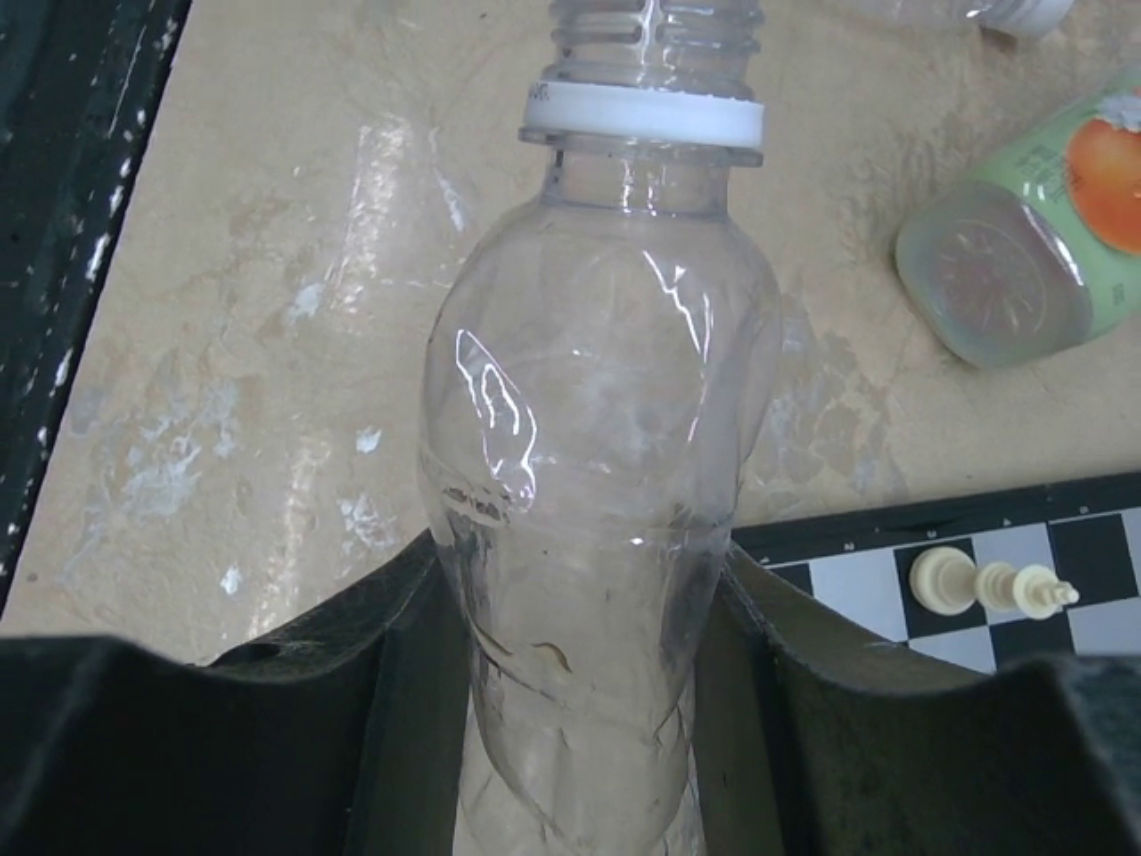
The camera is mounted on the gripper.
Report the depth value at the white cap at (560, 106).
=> 3.1in
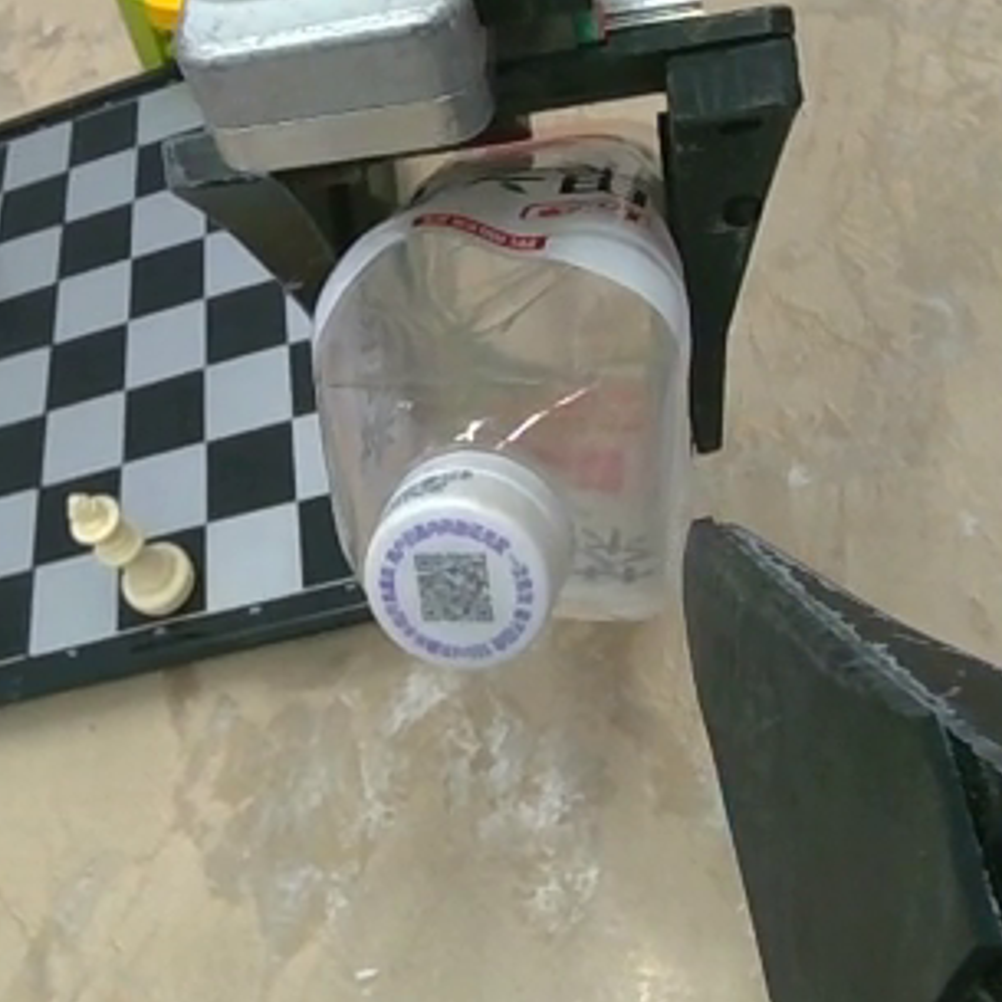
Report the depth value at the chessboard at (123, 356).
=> 20.8in
